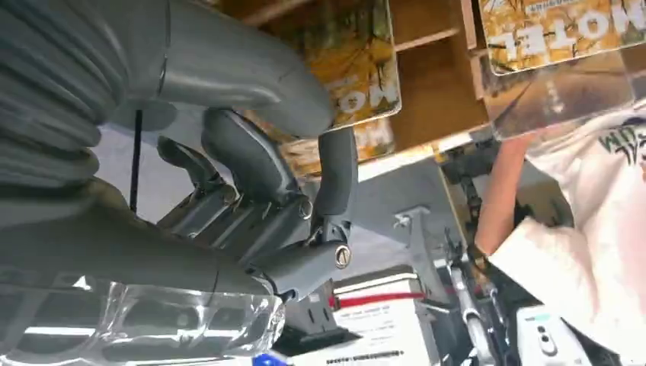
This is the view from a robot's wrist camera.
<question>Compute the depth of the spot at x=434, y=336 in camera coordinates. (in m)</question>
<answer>roughly 5.795 m</answer>
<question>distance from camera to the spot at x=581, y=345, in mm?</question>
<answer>roughly 1496 mm</answer>
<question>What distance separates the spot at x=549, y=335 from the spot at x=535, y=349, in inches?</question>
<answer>roughly 3.6 in</answer>
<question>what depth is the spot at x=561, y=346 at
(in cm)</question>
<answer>roughly 149.5 cm</answer>
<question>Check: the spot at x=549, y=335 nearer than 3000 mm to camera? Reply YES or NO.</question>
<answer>YES</answer>
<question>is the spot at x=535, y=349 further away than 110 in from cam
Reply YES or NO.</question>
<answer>NO</answer>
